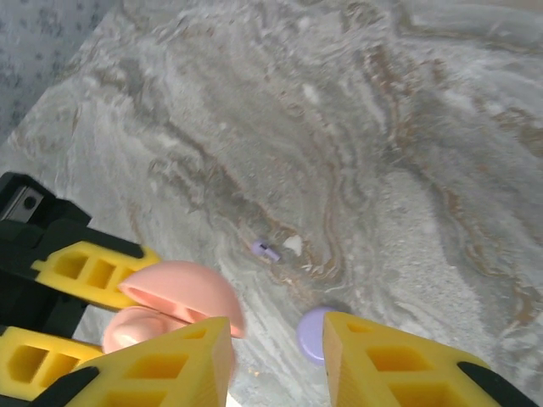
Split the photo with one vertical cut so the open lid and the lavender earbud near <265, 251> land in different parts: is the open lid in the left or right part?
1. left 2. right
Answer: 1
If paint floods the photo upward from the bottom, does the lavender earbud near <265, 251> stay clear of it longer than the disc?
1. yes 2. no
Answer: 1
If you widened the canvas to add room next to the disc on the side away from the open lid, which edge would you extend, left or right?
1. left 2. right
Answer: 2
